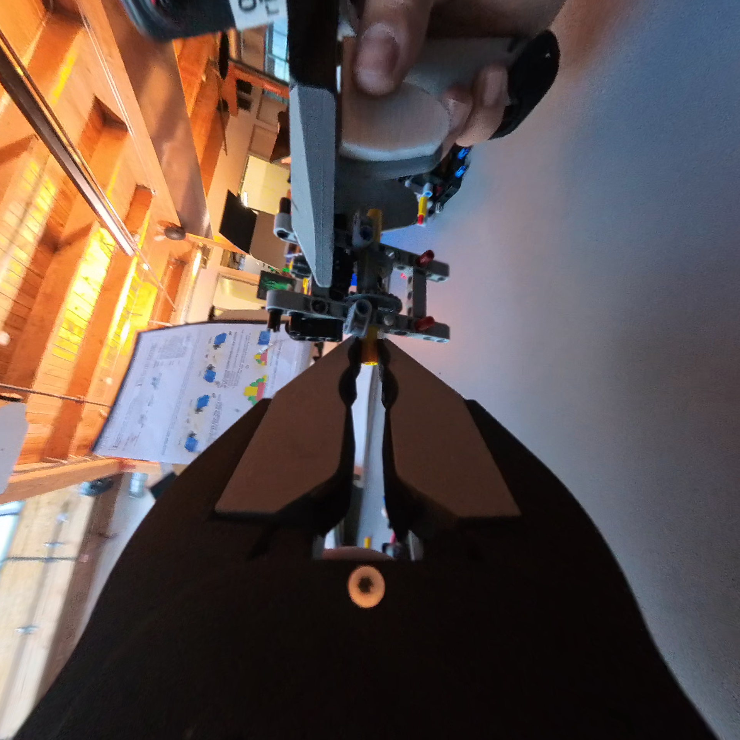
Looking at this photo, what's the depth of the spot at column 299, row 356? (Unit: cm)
57.5

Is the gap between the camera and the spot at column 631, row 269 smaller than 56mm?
no

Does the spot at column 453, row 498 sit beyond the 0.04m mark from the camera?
yes

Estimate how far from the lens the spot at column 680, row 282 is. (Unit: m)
0.105

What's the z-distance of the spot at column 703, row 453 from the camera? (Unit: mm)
92

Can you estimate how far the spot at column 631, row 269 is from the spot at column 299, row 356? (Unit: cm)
51.0

